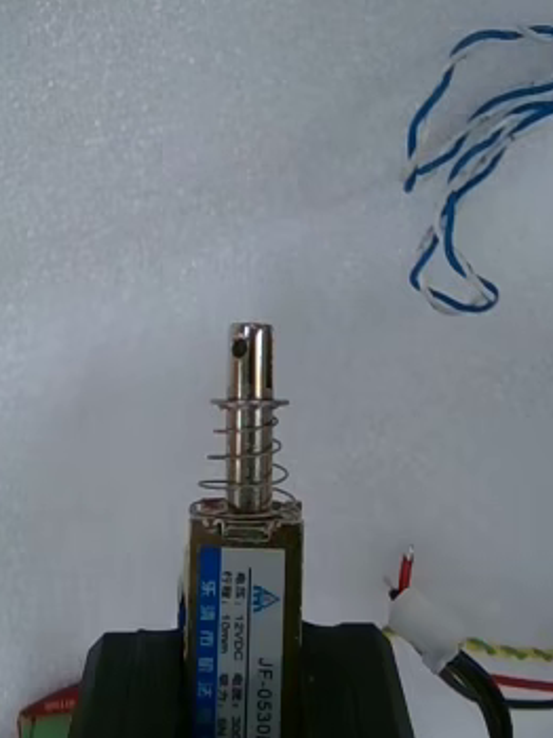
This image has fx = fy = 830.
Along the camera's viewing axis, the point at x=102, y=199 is 5in out.
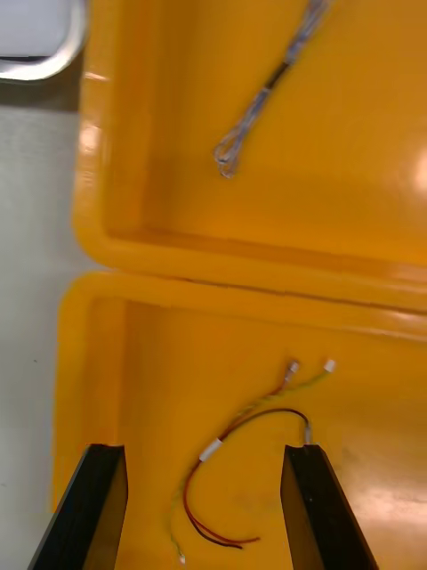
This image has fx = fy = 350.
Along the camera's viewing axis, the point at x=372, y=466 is 10in out.
